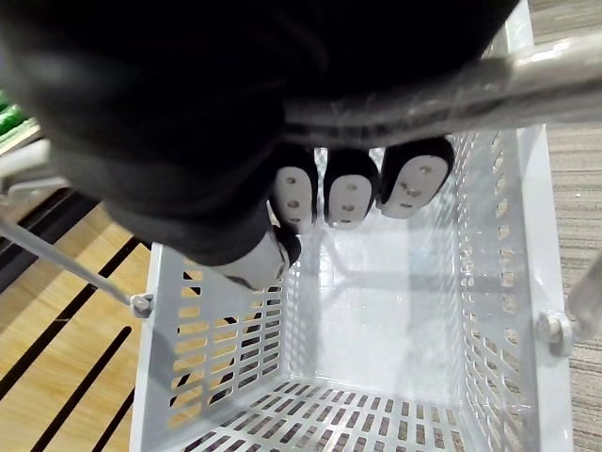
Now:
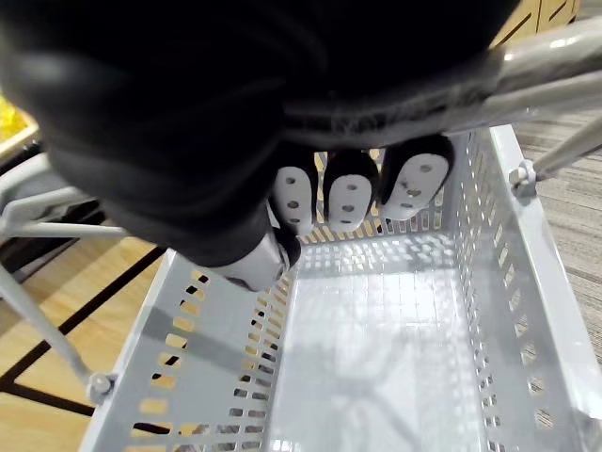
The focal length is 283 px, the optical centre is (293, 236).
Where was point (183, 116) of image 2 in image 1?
on the gripper
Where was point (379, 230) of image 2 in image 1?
hidden
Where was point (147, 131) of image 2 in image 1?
on the gripper
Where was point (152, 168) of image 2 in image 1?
on the gripper
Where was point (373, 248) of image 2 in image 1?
hidden
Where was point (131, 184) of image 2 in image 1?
on the gripper
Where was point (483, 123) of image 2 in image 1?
on the gripper
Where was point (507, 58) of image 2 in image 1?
on the gripper
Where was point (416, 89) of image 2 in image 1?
on the gripper
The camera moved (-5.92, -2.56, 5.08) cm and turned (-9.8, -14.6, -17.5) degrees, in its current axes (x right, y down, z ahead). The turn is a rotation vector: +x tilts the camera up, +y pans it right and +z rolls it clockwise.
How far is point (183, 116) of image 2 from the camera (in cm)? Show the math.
In image 1: it moves with the camera, so can't triangulate
Depth ≈ 4.8 cm
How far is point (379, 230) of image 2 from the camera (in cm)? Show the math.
In image 1: hidden, so can't triangulate
Depth ≈ 37.4 cm
